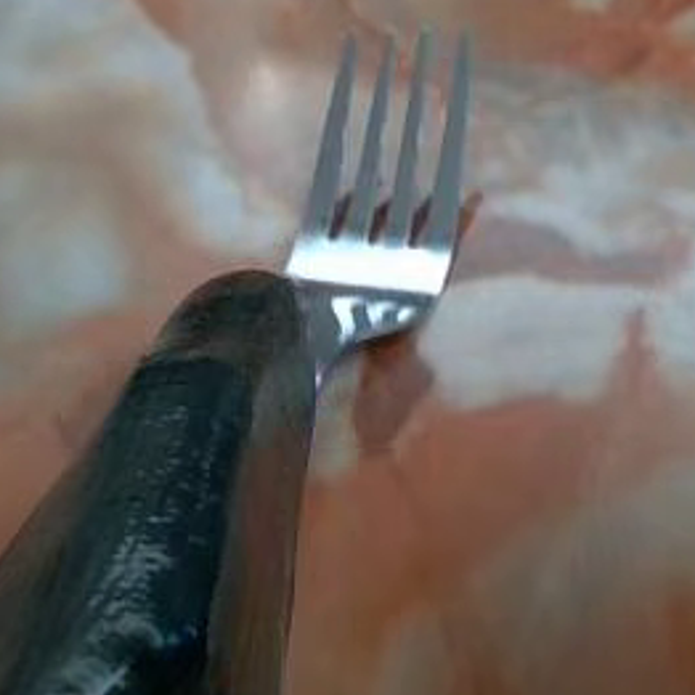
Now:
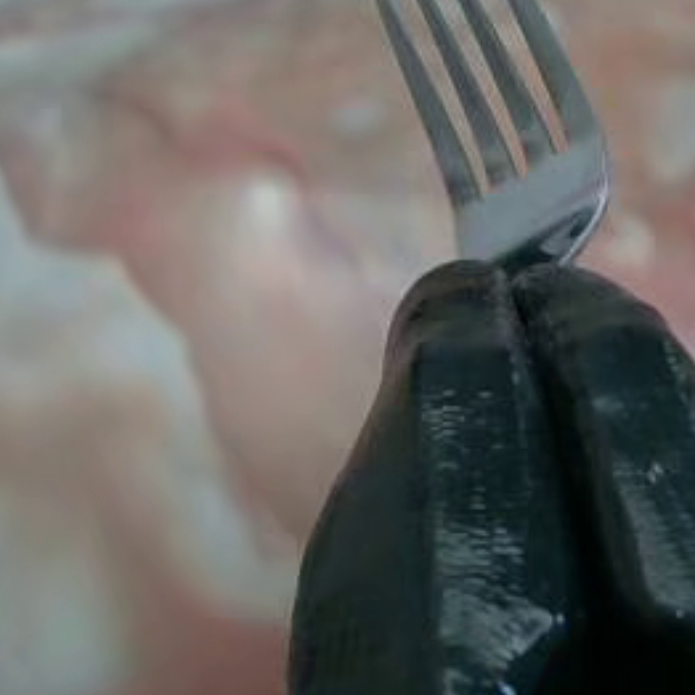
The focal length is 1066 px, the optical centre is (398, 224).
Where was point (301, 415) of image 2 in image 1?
[289, 112]
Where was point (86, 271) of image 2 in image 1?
[101, 3]
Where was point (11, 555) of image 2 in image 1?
[32, 207]
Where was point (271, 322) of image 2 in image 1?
[268, 44]
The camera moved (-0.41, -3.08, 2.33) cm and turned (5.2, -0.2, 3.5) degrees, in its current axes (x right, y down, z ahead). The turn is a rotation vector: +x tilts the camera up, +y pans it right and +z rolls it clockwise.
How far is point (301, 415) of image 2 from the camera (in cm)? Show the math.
In image 1: (289, 112)
Lens distortion: small
Without the rotation = (289, 112) rotated by (-5.2, 0.2, -3.5) degrees = (290, 216)
Parallax in y = 216 - 415 = -199 px
Pixels from centre = 216 - 224 = -8 px
Depth = (focal length × move down - pixels from centre × move ahead) / parallax = (1066 × (-3.08) - (-8) × 2.33) / (-199) = (-3283.28 - (-18.64)) / (-199) = -3264.64 / (-199) = 16.4 cm
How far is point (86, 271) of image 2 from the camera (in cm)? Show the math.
In image 1: (101, 3)
Lens distortion: small
Without the rotation = (101, 3) rotated by (-5.2, 0.2, -3.5) degrees = (99, 120)
Parallax in y = 120 - 271 = -151 px
Pixels from centre = 120 - 224 = -104 px
Depth = (focal length × move down - pixels from centre × move ahead) / parallax = (1066 × (-3.08) - (-104) × 2.33) / (-151) = (-3283.28 - (-242.32)) / (-151) = -3040.96 / (-151) = 20.1 cm
